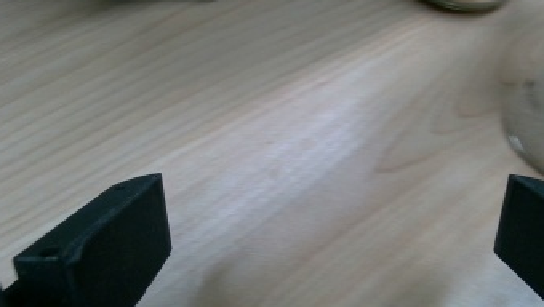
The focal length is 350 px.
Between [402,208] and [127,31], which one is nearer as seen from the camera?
[402,208]

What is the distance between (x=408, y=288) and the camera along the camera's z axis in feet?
0.48

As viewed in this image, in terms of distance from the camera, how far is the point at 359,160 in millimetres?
176

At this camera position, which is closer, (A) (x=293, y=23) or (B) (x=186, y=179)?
(B) (x=186, y=179)

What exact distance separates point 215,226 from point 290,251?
35mm

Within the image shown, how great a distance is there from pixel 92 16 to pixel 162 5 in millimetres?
41

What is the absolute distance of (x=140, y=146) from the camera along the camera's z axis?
175 mm

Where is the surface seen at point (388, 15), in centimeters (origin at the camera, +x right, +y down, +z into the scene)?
(7.9, -9.4, 23.5)

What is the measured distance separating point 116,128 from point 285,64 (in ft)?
0.32

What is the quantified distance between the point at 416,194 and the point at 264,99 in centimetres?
9.4

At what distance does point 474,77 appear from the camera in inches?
8.30

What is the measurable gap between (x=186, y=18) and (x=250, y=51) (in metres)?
0.05

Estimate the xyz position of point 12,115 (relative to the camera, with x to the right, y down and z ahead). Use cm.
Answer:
(-12.8, -1.8, 18.1)

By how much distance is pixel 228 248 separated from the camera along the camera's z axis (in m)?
0.15

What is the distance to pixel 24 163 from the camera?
16.8cm

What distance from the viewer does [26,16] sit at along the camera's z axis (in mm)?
213

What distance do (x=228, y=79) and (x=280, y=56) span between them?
35 millimetres

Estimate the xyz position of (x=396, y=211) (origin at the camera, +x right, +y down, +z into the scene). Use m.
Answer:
(0.060, 0.028, 0.163)

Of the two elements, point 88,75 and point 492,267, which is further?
point 88,75

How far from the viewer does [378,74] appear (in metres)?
0.21

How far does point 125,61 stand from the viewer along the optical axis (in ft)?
0.66
